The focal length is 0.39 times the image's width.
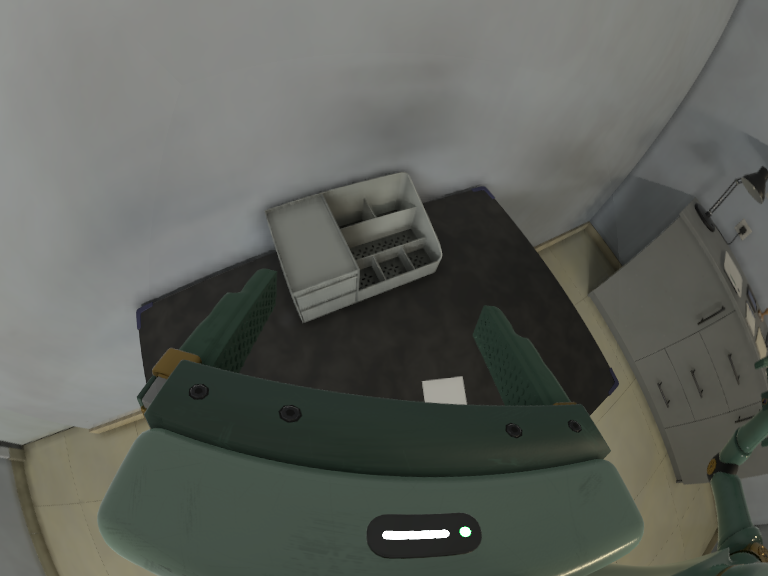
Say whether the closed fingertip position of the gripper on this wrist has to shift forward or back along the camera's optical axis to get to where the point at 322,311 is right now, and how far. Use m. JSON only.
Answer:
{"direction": "forward", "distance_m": 0.347}

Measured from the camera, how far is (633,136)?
87.6cm

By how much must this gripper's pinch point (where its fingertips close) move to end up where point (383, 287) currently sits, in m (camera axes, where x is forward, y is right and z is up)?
(0.376, 0.001, 0.010)

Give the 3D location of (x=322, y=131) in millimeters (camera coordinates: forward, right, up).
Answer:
(398, -91, 233)

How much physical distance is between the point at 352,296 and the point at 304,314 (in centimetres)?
8.6

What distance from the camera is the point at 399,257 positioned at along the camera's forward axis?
1.893 feet

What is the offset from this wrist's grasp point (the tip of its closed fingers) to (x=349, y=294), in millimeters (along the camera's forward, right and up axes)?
(329, -54, -2)

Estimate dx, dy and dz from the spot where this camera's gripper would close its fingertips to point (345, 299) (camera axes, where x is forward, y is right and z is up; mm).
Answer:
(348, -63, -10)

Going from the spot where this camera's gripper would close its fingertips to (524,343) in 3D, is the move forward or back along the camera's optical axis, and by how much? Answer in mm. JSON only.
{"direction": "back", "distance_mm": 30}

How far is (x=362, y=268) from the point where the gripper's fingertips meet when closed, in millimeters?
410

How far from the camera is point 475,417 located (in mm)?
63

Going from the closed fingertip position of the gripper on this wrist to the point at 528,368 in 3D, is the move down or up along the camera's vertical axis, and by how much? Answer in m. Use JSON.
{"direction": "down", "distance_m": 0.023}

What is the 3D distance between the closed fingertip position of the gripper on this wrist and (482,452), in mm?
104

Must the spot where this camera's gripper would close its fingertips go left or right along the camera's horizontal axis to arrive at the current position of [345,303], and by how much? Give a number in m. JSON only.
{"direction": "left", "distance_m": 0.065}

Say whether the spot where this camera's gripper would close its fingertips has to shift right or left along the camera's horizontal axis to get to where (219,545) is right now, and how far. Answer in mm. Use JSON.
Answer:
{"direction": "left", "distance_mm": 22}

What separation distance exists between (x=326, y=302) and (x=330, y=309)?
40 mm

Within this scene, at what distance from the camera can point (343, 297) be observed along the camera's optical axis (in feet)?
1.577

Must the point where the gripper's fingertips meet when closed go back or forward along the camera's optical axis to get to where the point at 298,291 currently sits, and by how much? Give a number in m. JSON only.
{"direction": "forward", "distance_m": 0.256}

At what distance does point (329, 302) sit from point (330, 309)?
0.038 metres

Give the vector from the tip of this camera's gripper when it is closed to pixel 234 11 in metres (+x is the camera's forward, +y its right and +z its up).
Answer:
(0.038, -0.156, 0.300)
